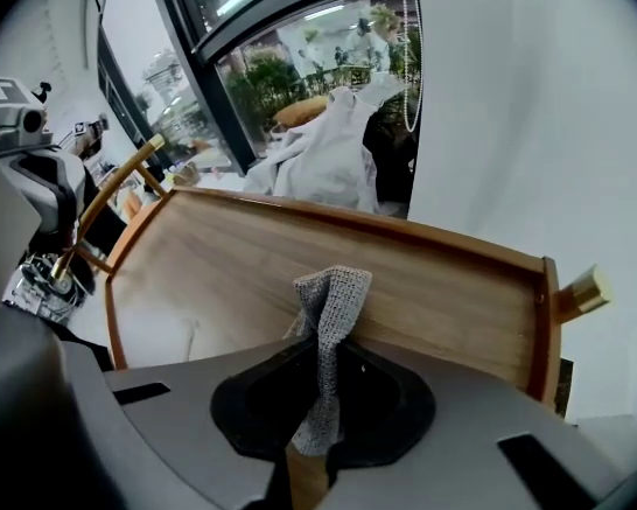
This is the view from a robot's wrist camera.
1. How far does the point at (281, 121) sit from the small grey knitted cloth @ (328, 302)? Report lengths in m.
The direct distance between the small grey knitted cloth @ (328, 302) and the point at (281, 121) works out to 1.488 m.
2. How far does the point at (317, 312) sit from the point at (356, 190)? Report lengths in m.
The direct distance between the point at (356, 190) and the point at (317, 312) works out to 0.254 m.
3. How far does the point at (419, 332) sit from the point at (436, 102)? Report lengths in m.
The direct distance between the point at (436, 102) and the point at (419, 332) works out to 0.240 m.
